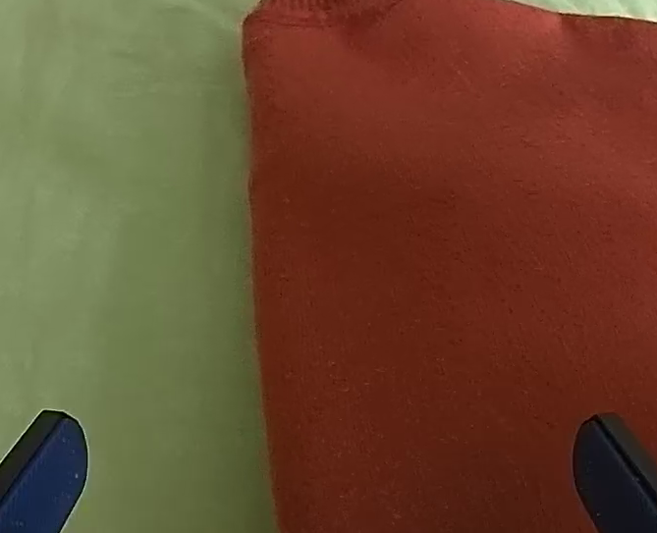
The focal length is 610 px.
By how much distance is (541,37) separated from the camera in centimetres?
24.8

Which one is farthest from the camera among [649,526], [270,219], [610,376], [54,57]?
[54,57]

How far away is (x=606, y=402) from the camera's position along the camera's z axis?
157 millimetres

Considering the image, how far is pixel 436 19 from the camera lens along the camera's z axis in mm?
254

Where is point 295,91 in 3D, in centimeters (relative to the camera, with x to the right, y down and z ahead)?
(-1.4, -7.0, 23.7)

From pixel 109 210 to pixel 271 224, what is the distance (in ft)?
0.261

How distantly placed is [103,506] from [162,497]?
21mm

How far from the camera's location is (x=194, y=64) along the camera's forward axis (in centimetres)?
28.0

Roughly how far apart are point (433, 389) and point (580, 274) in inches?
2.35

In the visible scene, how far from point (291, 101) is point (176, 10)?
0.120 metres

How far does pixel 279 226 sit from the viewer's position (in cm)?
20.6

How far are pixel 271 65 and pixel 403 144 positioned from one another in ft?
0.249

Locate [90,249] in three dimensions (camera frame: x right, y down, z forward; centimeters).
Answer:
(-9.6, -0.6, 23.2)

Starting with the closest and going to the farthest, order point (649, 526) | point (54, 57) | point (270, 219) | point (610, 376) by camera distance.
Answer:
1. point (649, 526)
2. point (610, 376)
3. point (270, 219)
4. point (54, 57)

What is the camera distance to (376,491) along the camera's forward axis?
0.156 metres

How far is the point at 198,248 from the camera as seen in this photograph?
9.00 inches

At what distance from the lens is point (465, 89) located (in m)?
0.232

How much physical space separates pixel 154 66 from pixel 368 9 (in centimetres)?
10.9

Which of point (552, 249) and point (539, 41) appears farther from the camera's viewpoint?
point (539, 41)

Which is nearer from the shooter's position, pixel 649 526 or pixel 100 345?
pixel 649 526

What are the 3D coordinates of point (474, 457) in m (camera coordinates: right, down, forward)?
(0.040, 0.052, 0.156)

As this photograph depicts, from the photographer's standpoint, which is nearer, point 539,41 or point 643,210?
point 643,210

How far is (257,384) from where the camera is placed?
200 mm
